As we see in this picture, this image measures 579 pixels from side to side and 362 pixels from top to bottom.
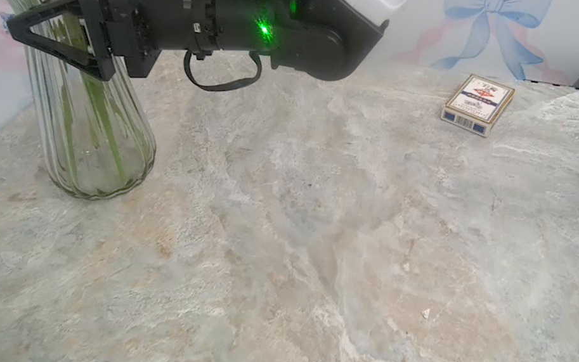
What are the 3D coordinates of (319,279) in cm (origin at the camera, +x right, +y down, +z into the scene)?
(2.8, 7.8, 37.5)

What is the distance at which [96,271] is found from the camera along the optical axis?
0.393m

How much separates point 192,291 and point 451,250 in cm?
23.1

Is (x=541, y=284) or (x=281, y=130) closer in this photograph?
(x=541, y=284)

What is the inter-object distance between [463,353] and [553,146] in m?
0.281

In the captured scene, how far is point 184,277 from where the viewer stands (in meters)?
0.384

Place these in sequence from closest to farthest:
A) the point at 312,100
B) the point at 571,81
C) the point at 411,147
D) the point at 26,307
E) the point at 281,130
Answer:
the point at 26,307 → the point at 411,147 → the point at 281,130 → the point at 312,100 → the point at 571,81

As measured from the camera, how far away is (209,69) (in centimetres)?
62.0

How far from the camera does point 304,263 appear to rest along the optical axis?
1.268 feet

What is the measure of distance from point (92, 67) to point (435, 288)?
0.328 meters

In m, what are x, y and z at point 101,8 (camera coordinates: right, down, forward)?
(-0.135, -0.118, 0.309)

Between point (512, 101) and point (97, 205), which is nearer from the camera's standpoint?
point (97, 205)

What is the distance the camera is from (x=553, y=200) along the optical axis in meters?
0.419

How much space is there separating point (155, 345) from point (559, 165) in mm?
436

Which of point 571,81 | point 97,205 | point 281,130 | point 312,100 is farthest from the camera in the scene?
point 571,81

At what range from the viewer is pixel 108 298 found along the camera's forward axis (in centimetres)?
37.4

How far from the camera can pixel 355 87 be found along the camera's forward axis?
0.571m

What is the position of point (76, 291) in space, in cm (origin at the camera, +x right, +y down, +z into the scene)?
(-17.8, 8.5, 38.0)

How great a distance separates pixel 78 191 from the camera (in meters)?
0.450

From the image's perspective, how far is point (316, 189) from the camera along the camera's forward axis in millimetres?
447

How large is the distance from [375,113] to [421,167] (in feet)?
0.337

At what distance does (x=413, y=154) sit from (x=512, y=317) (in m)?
0.193

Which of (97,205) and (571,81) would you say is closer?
(97,205)
